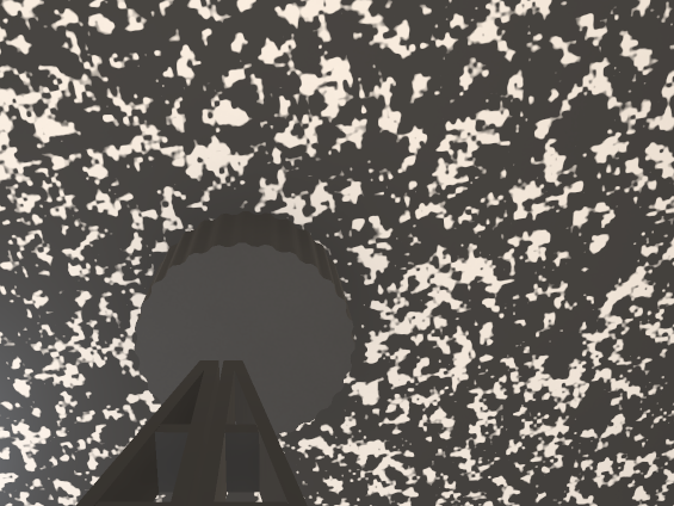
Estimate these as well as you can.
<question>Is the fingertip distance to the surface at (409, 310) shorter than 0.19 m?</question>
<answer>Yes</answer>
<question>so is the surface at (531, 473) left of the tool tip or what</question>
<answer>No</answer>
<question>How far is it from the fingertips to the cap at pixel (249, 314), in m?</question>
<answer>Roughly 0.04 m</answer>
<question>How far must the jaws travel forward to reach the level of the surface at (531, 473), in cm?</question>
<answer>Roughly 7 cm</answer>
